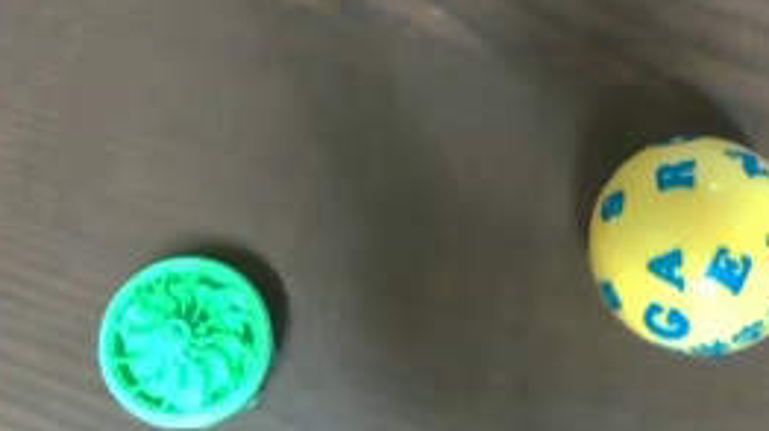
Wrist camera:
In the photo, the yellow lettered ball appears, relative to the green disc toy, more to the right.
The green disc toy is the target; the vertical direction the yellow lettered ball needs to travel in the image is down.
